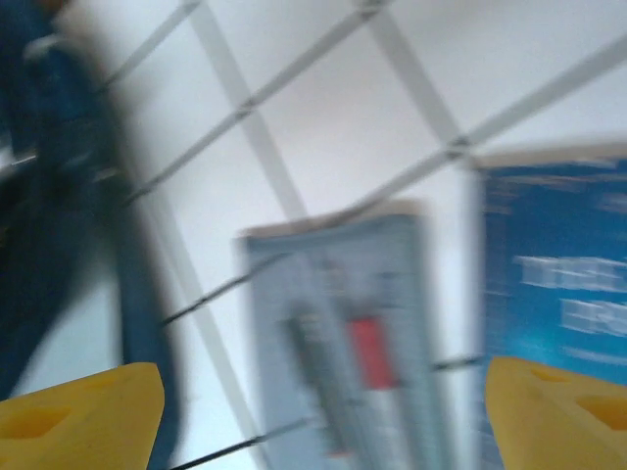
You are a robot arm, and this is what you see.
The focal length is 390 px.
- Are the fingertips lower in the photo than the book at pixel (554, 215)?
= yes
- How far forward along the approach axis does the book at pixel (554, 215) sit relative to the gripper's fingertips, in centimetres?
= 10.0
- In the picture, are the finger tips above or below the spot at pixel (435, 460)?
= above
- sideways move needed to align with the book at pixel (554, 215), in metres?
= right: 0.111
